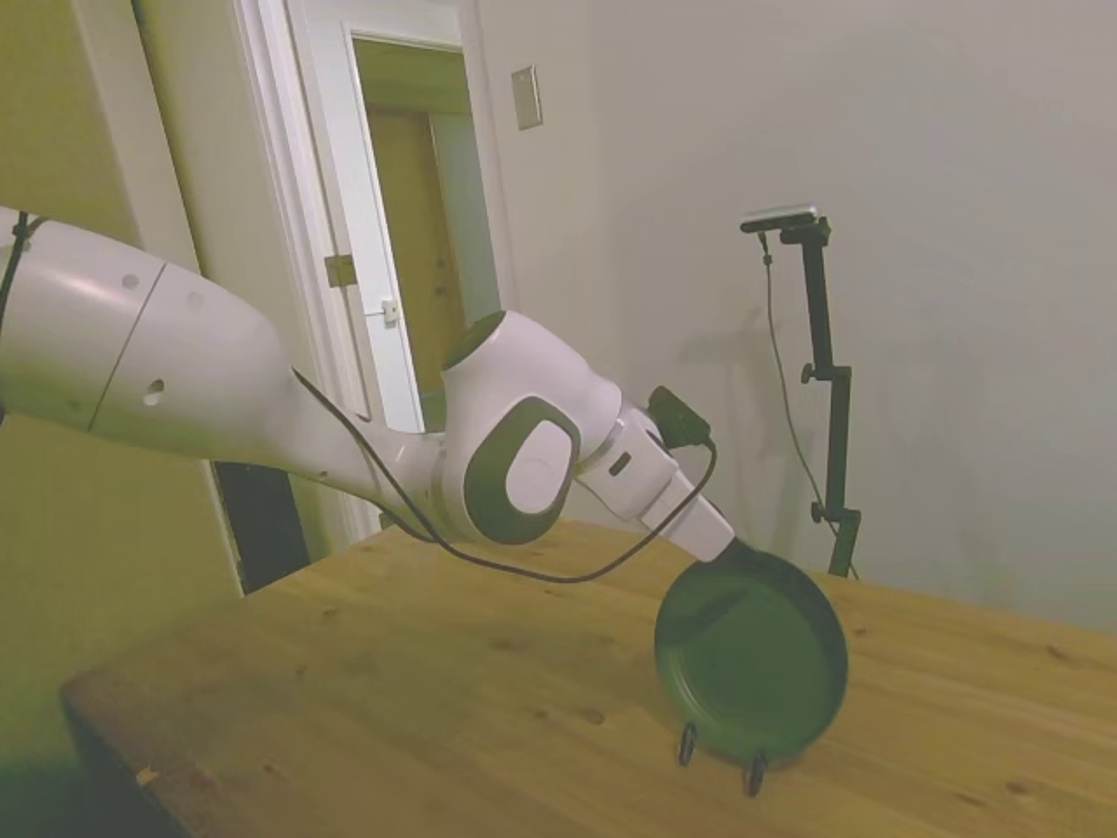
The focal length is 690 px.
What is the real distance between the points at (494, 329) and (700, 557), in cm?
24.4
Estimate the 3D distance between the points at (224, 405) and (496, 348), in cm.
19.1
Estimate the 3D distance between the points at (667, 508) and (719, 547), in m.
0.057
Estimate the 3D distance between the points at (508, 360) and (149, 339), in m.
0.232
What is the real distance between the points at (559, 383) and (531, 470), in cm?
7.6
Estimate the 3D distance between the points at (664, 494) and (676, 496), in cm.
1.0
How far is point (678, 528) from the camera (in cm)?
54.1
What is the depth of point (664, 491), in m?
0.543
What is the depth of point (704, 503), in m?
0.539
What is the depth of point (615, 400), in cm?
56.6
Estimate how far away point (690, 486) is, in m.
0.538
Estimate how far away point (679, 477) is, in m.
0.541
